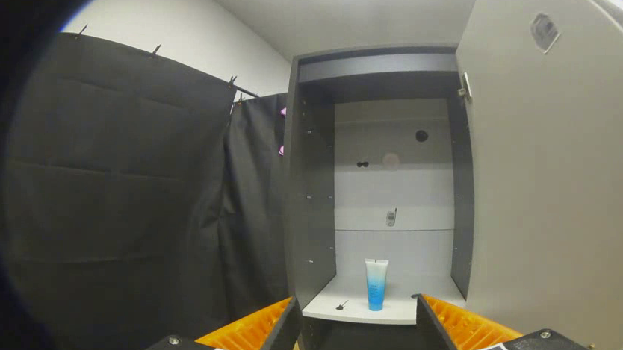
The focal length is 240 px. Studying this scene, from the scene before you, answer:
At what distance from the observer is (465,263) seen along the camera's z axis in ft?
1.404

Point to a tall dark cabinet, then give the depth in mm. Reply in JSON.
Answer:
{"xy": [310, 201], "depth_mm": 549}

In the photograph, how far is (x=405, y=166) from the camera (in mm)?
663

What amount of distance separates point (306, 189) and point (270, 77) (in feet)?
7.314

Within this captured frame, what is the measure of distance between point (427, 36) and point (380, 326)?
2.858 m

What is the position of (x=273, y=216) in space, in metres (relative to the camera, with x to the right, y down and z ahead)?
(-0.178, 0.212, 1.106)

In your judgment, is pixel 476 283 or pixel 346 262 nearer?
pixel 476 283

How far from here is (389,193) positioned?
666 mm

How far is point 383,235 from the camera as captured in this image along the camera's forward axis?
25.64 inches

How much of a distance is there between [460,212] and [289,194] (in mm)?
408

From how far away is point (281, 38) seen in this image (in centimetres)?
232.5

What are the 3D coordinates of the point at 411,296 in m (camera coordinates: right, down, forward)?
(0.219, 0.322, 0.463)

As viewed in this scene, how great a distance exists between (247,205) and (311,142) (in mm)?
697

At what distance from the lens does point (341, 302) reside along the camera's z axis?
1.564 feet

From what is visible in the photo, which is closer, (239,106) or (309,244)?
(309,244)

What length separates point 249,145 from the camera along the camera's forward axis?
1.309 metres

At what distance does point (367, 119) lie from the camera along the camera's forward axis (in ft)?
2.408

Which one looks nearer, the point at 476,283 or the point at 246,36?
the point at 476,283
